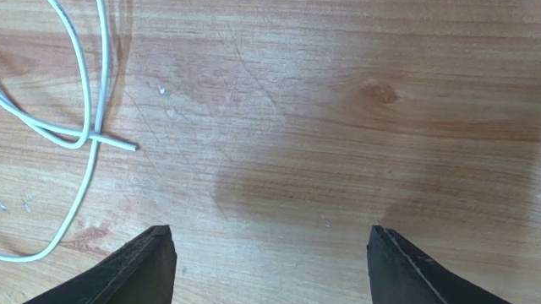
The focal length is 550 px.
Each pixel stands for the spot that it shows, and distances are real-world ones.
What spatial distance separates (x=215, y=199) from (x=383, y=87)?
0.06m

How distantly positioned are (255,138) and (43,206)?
0.09m

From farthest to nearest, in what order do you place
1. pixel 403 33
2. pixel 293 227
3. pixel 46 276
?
pixel 46 276 → pixel 293 227 → pixel 403 33

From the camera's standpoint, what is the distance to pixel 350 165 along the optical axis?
5.94 inches

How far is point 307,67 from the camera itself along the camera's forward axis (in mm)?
148

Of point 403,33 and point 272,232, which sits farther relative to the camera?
point 272,232

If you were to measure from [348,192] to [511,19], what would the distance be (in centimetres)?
6.0

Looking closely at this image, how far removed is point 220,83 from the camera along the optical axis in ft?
0.51

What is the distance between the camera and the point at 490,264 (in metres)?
0.14

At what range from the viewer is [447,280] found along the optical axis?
0.10 m

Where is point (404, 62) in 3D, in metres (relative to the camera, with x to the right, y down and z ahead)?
(0.034, -0.022, 0.139)

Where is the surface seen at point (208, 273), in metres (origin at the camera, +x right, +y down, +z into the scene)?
(-0.020, 0.039, 0.175)

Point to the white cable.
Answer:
(106,140)

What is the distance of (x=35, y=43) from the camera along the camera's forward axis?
0.568ft

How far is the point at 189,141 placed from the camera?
0.541 feet

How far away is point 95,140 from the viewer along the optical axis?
0.575 feet

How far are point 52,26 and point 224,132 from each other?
0.209ft

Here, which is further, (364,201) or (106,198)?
(106,198)
